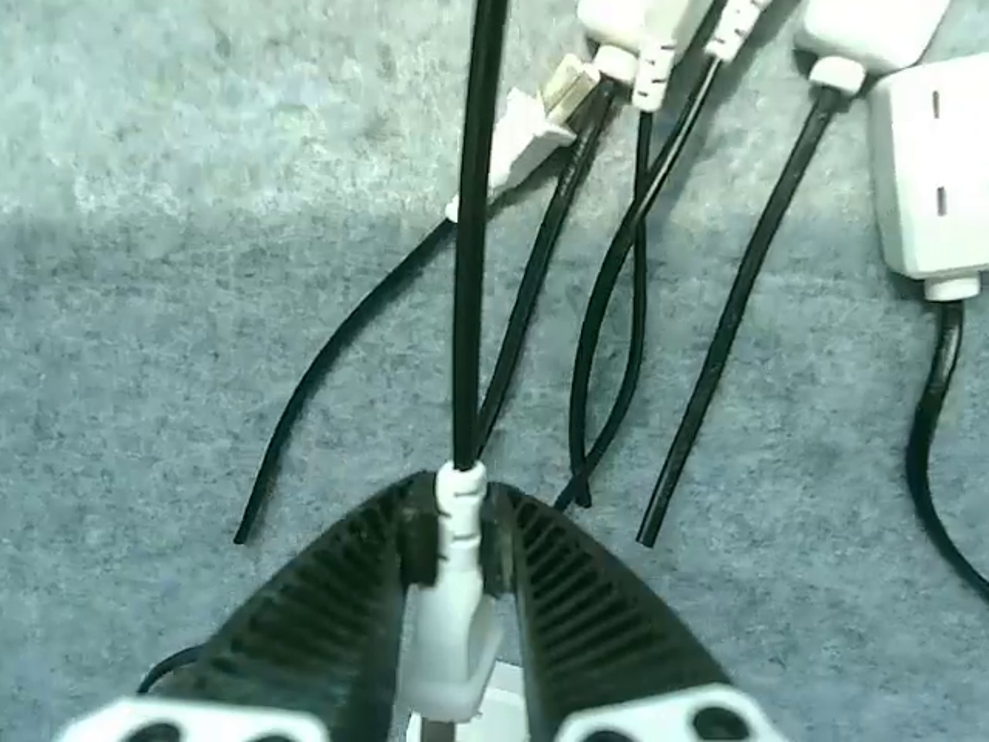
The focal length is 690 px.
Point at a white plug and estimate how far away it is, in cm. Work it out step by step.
Pixel: (932, 107)
Edges: (929, 65), (929, 299)
Size in the image = 299 - 65 = 234 px
Real size ≈ 5.6 cm
Depth = focal length * real size / size in the image = 690 * 5.6 / 234 = 16.5 cm
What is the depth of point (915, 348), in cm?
18.7
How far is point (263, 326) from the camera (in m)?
0.211
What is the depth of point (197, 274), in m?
0.210
